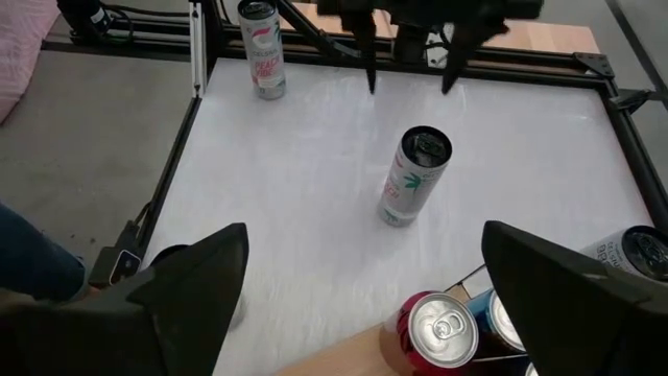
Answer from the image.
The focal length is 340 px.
**Question:** Sliding the black-topped can at <631, 250> toward the blue can at <499, 344>? Push it left or right, as the camera sees it?
**Answer:** left

**Question:** Were the black-topped can at <631, 250> exchanged with an item placed at the very middle of the picture, in which direction, left or right, would the black-topped can at <631, 250> be carried?
**Answer:** left

**Question:** Printing this photo line by line beginning at the top, would the black-topped can at <631, 250> start printing later than the red can at <430, 330>?
**Answer:** no

